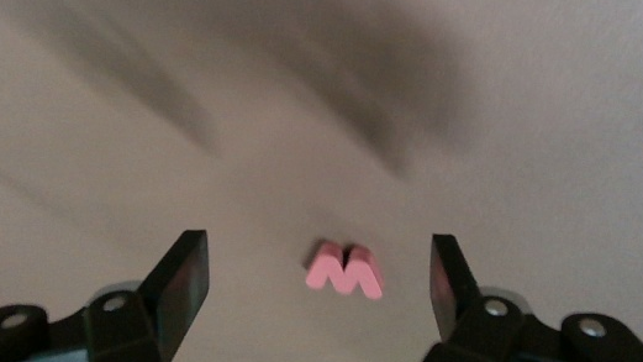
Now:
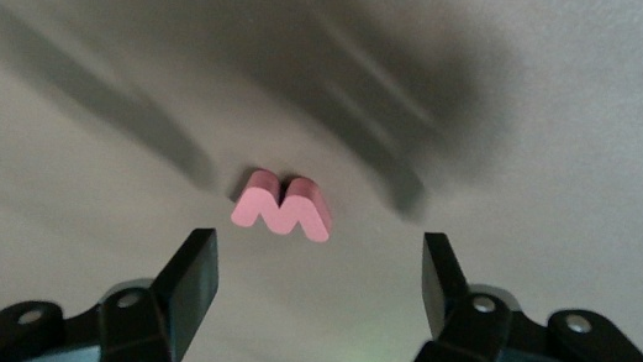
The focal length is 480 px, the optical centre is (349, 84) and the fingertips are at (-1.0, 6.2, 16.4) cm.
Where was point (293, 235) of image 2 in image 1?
[354, 294]
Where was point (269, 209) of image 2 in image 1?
[336, 273]
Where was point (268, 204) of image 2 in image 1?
[335, 268]
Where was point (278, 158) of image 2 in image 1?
[342, 232]
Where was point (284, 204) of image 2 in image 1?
[347, 268]
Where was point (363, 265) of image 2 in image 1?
[410, 317]
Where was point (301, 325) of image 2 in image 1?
out of view
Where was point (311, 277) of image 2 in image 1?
[368, 330]
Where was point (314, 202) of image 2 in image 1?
[370, 265]
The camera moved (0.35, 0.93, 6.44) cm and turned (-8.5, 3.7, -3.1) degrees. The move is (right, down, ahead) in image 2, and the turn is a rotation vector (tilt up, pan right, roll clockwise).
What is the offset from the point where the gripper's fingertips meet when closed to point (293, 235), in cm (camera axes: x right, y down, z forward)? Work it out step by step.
In image 1: (354, 294)
Lens distortion: small, but the parallax is too slight for a reliable depth
Depth ≈ 18.3 cm
Right of the camera = (x - centre x) × depth / focal length = (293 - 349) × 18.3 / 480 = -2.1 cm
Down from the camera = (y - centre y) × depth / focal length = (235 - 84) × 18.3 / 480 = 5.8 cm
Offset = (right, down, depth) - fingertips = (-2.1, 5.8, 18.3) - (-1.0, 6.2, 16.4) = (-1.1, -0.4, 1.9) cm
Between the fingers? no
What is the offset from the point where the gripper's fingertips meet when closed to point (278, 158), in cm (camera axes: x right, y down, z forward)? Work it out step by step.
In image 1: (342, 232)
Lens distortion: small
Corrected for the turn = (342, 232) rotated by (8.5, -3.7, 3.1) degrees = (306, 156)
Parallax in x = 306 - 278 = 28 px
Pixels from centre = 306 - 349 = -43 px
Depth = (focal length × move right - pixels from centre × move ahead) / parallax = (480 × 0.35 - (-43) × 6.44) / 28 = (168 - (-276.92)) / 28 = 444.92 / 28 = 15.9 cm
Right of the camera = (x - centre x) × depth / focal length = (278 - 349) × 15.9 / 480 = -2.4 cm
Down from the camera = (y - centre y) × depth / focal length = (158 - 84) × 15.9 / 480 = 2.5 cm
Offset = (right, down, depth) - fingertips = (-2.4, 2.5, 15.9) - (-1.0, 6.2, 16.4) = (-1.4, -3.7, -0.5) cm
Between the fingers? no
